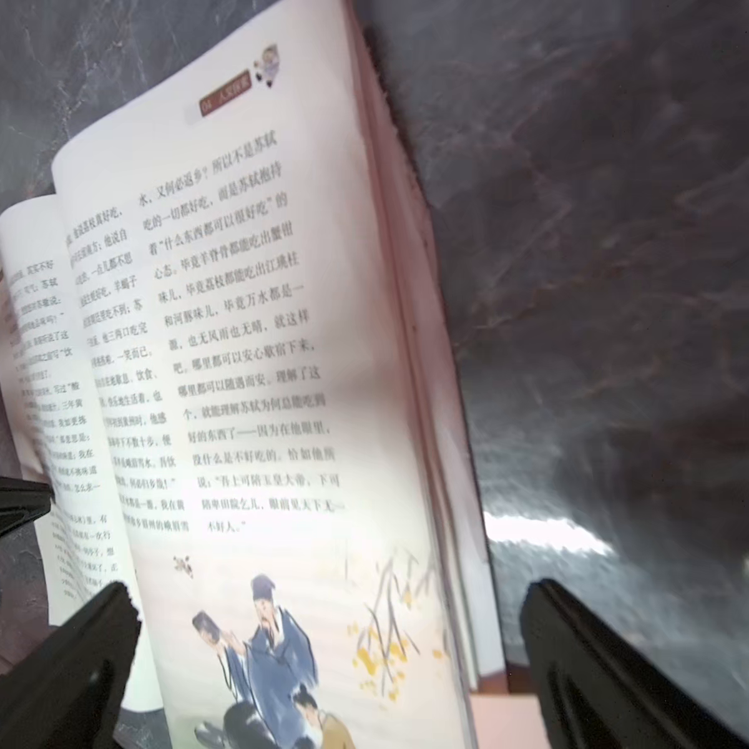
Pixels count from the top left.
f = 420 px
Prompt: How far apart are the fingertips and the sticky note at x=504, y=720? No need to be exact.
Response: Roughly 9 cm

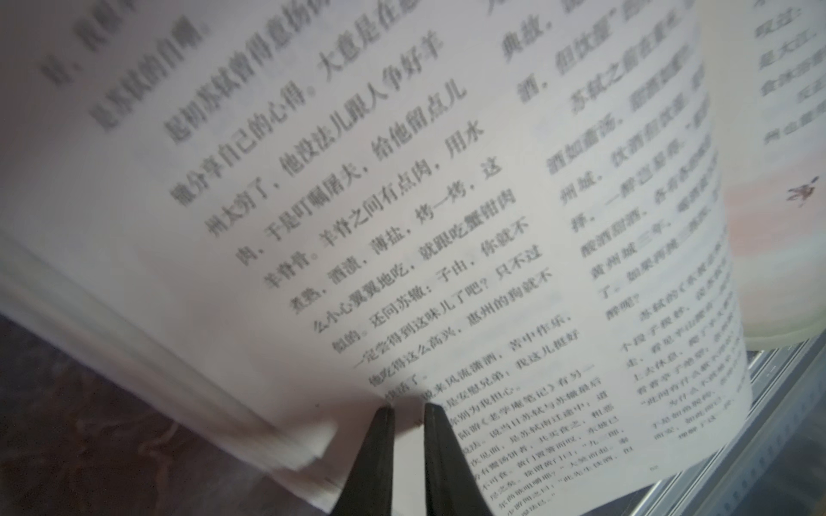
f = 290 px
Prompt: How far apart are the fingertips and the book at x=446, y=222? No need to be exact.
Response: Roughly 6 cm

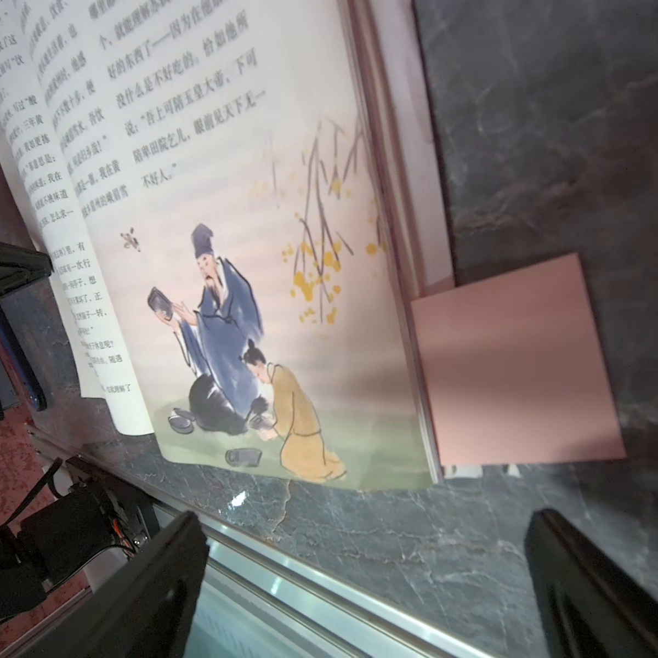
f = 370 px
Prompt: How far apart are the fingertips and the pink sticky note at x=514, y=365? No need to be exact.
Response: Roughly 6 cm

